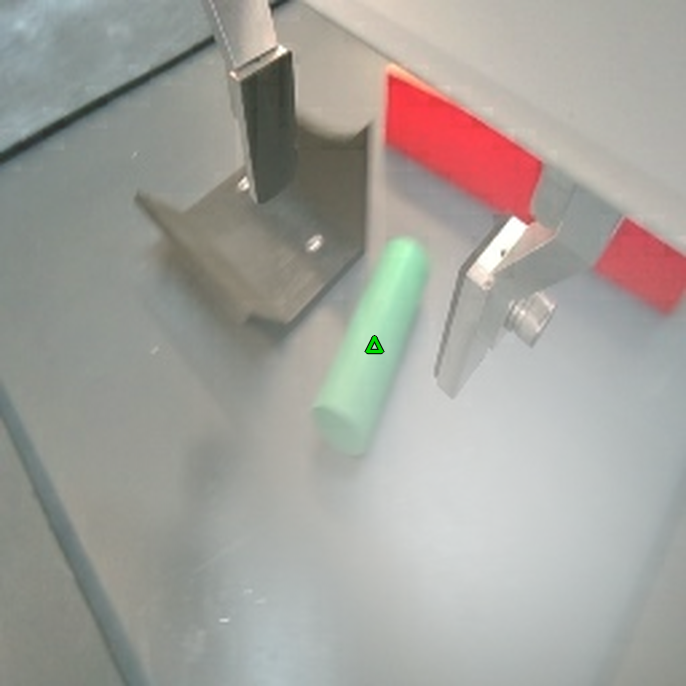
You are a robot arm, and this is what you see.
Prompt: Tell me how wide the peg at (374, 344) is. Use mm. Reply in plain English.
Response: Something like 33mm.

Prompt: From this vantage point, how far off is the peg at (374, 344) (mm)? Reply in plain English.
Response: 224mm.

